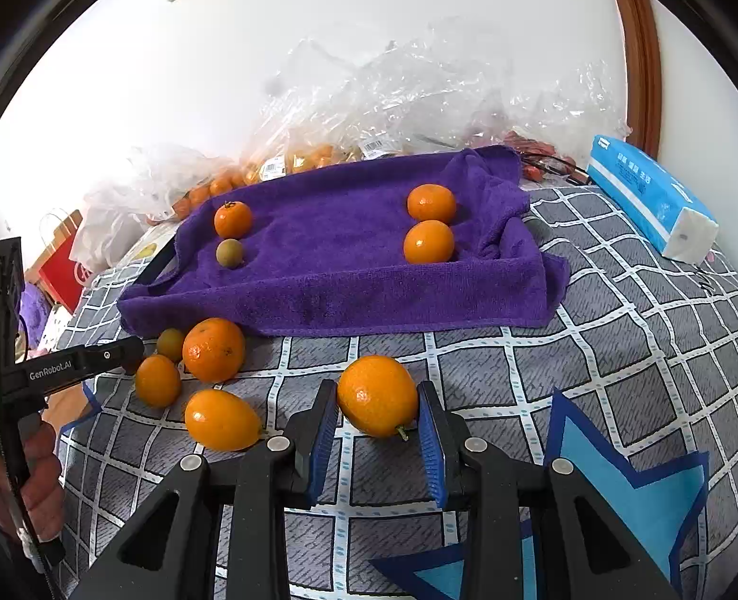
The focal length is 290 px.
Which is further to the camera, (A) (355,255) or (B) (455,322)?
(A) (355,255)

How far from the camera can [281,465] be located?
2.68 inches

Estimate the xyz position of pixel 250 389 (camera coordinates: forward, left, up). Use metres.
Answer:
(0.150, 0.067, -0.049)

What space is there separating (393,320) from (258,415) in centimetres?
8.9

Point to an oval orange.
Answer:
[377, 395]

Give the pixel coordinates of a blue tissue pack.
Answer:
[653, 200]

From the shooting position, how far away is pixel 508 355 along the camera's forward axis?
0.442ft

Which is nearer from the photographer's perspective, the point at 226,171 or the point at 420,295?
the point at 420,295

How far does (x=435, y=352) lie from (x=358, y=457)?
6.5 cm

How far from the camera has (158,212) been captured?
1.284 ft

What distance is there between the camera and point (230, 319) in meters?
0.168

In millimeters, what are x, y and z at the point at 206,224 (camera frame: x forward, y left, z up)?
(304, 194, 92)

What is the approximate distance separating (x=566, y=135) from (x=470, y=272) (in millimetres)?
353

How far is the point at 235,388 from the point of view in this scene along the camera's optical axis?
0.498 ft

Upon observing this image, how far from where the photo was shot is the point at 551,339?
0.135 meters

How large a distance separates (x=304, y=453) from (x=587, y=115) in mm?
496

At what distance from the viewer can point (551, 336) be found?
13.6 centimetres

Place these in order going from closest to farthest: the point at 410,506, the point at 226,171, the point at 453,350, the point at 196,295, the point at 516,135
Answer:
the point at 410,506, the point at 453,350, the point at 196,295, the point at 516,135, the point at 226,171

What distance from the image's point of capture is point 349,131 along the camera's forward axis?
36.1 centimetres
